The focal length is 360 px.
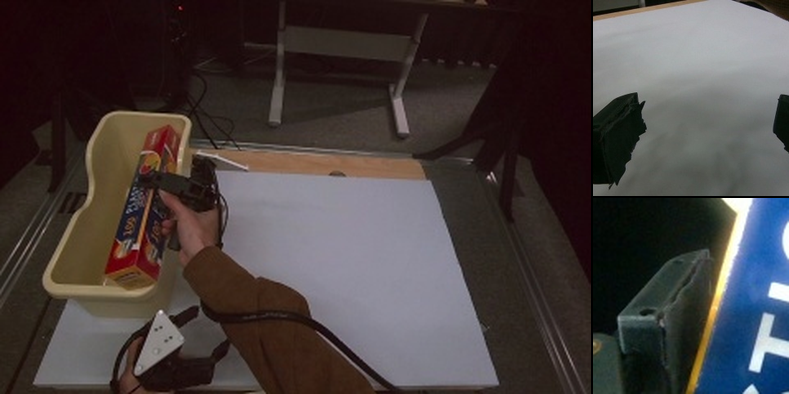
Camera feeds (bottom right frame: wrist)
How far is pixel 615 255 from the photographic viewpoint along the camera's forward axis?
849 millimetres

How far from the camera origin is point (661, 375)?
0.268 ft

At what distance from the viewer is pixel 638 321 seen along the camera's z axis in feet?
0.26

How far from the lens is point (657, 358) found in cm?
8.1

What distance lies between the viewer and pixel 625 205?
2.735ft

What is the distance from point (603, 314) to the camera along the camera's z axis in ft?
2.84

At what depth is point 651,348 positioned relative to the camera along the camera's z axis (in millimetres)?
80

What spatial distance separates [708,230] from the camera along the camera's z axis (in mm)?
849

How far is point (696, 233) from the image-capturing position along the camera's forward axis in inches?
33.45
